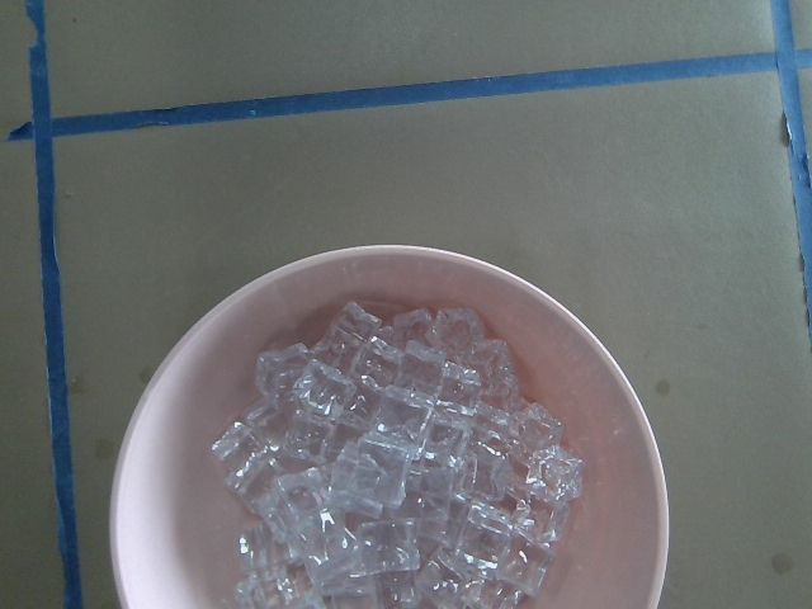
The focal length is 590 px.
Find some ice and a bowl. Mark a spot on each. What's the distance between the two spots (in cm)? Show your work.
Ice: pixel (322, 390), depth ≈ 27.1 cm
Bowl: pixel (175, 520), depth ≈ 25.0 cm
Difference in the image plane ≈ 7.9 cm
Depth difference = 27.1 - 25.0 = 2.1 cm
Straight-line distance = √(difference in the image plane² + depth difference²) = √(7.9² + 2.1²) = 8.2 cm
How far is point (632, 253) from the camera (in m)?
0.317
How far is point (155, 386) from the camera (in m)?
0.216
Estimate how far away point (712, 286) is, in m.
0.317
